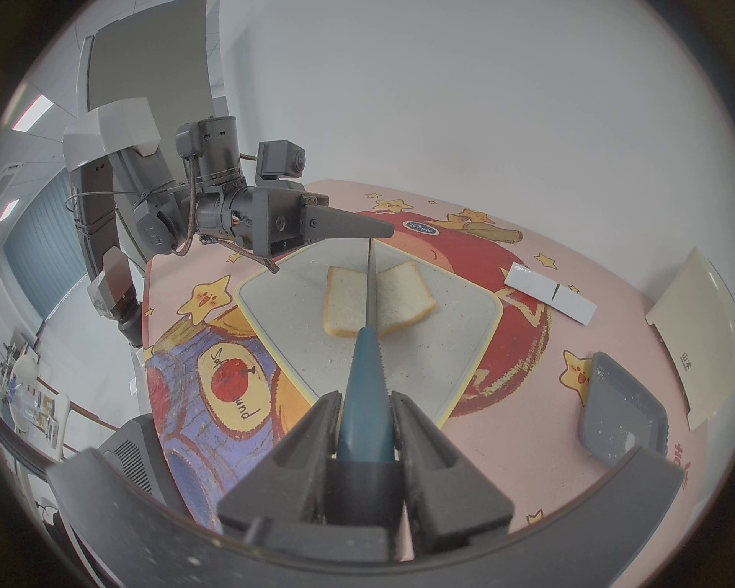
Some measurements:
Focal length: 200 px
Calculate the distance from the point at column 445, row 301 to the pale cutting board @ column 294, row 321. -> Estimated: 15.5cm.
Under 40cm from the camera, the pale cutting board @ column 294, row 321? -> yes
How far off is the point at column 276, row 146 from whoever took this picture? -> I'd estimate 13.5cm.
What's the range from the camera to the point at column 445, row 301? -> Looks like 20.0cm.
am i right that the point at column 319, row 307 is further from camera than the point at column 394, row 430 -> yes
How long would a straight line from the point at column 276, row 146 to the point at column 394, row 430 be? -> Close to 21.0cm.
